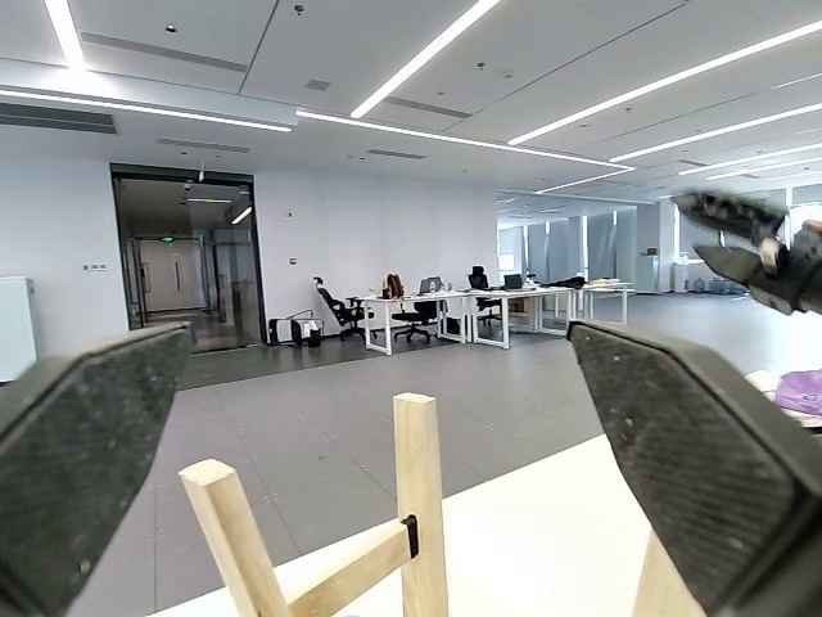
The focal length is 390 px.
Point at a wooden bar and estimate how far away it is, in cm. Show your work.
Position in the image: (415, 429)
Edges: (398, 506), (441, 504)
Size in pixels = sqrt((441 - 398)^2 + (506 - 504)^2) = 43 px
Physical size ≈ 3.4 cm
Depth = focal length * physical size / size in pixels = 390 * 3.4 / 43 = 30.8 cm
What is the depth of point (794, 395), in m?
0.752
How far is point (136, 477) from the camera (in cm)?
7.5
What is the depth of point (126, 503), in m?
0.072
